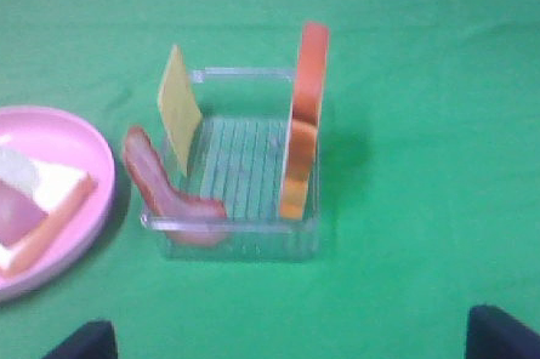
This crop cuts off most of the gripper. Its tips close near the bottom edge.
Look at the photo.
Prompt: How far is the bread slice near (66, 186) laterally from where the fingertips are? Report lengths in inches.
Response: Something like 6.8in to the left.

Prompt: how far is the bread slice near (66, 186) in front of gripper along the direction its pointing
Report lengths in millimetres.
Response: Around 379mm to go.

